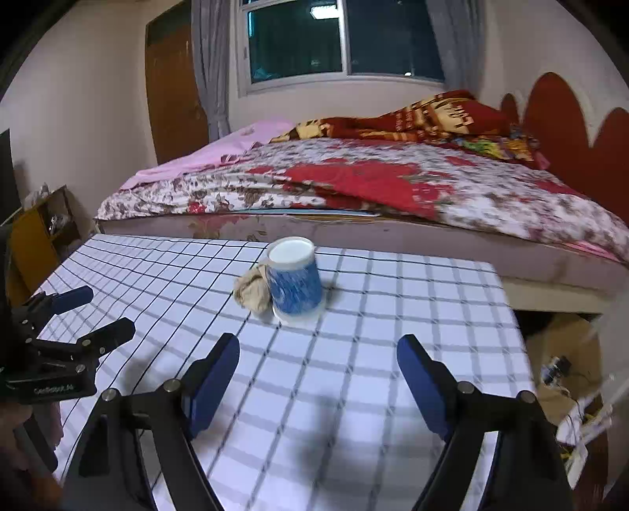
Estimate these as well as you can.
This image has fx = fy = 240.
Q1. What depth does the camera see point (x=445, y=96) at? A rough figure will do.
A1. 102 centimetres

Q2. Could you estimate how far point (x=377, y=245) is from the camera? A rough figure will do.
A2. 43 centimetres

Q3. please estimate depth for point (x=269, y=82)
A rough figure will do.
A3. 148 centimetres

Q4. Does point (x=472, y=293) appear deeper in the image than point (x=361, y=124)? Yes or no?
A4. No

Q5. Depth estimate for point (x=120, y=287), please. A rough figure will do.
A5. 35 centimetres

